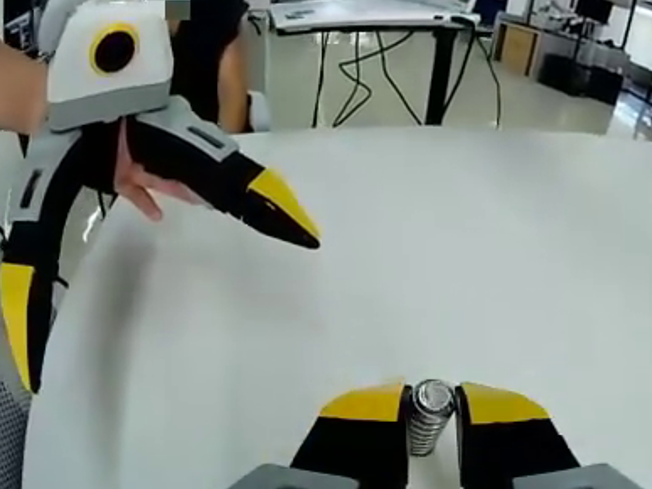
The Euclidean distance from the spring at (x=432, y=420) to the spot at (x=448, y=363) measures 6.9 centimeters.
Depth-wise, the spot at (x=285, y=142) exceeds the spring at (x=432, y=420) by 30.6 centimeters.
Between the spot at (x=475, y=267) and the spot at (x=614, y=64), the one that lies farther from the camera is the spot at (x=614, y=64).
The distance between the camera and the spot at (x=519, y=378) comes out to 16.2 centimeters.
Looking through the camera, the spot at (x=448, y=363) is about 17.6 centimeters away.
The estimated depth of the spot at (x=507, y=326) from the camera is 19.3 centimeters.
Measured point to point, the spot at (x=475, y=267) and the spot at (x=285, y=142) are 27.7 centimeters apart.
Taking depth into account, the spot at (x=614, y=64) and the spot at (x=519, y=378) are 517.6 centimeters apart.
